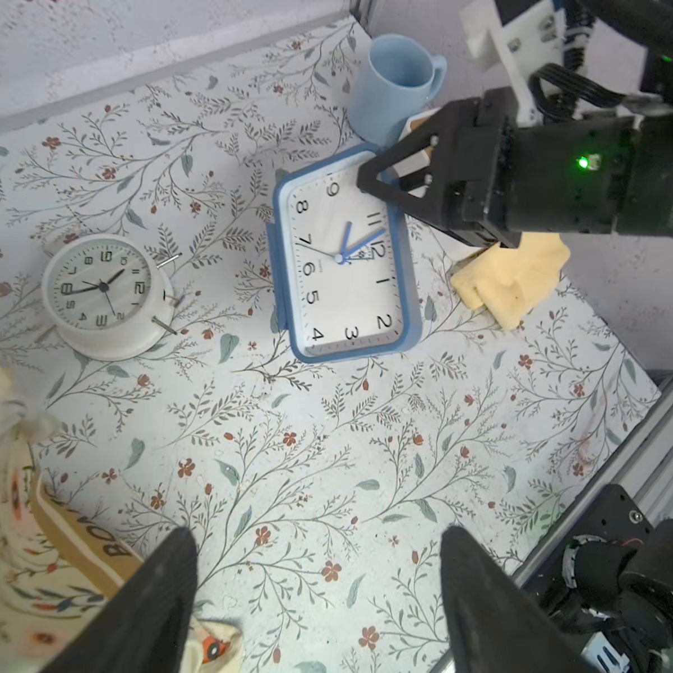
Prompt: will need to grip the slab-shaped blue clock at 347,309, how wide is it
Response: about 11.1 centimeters

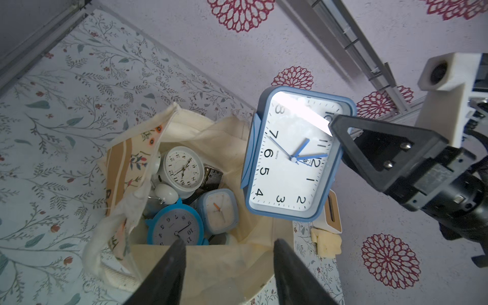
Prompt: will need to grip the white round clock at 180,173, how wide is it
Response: about 10.0 centimeters

